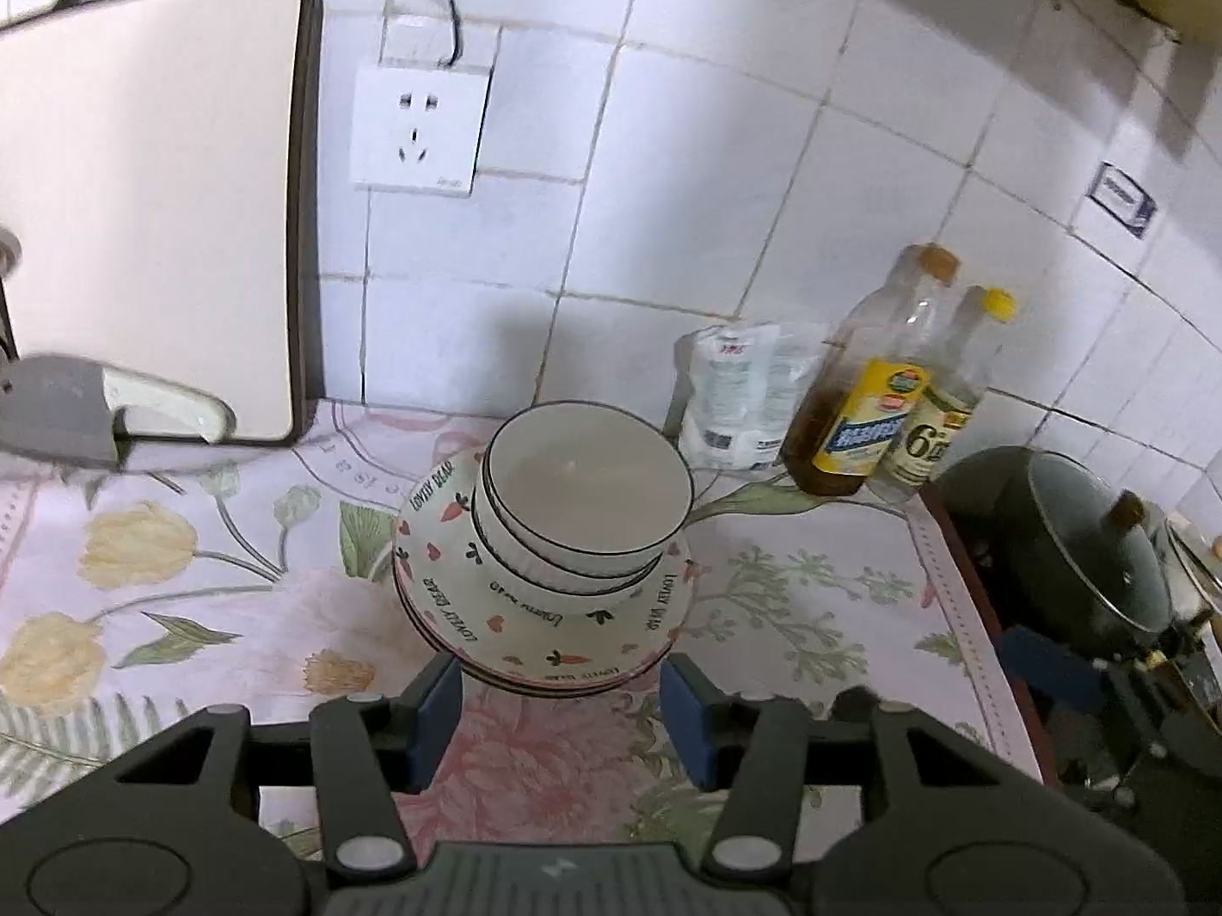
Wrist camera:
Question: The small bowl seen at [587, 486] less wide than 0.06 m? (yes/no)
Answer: No.

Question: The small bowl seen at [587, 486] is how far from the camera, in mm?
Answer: 371 mm.

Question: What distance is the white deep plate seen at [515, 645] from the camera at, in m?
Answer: 0.390 m.

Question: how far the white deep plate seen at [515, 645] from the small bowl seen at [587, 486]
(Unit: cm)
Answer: 10.7 cm.

